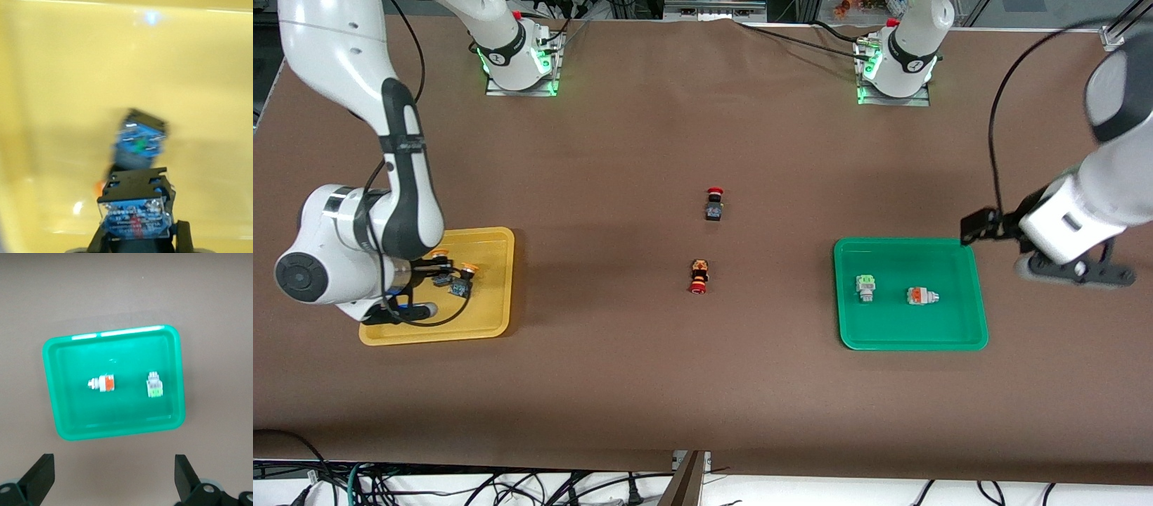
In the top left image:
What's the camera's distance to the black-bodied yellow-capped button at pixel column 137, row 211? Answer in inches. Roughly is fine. 5 inches
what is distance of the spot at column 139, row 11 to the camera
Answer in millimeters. 195 millimeters
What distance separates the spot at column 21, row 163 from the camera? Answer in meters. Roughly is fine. 0.25 meters
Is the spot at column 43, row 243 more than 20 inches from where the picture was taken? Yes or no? no
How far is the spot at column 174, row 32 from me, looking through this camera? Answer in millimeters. 197 millimeters
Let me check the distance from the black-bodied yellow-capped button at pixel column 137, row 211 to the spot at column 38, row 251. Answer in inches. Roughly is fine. 7 inches
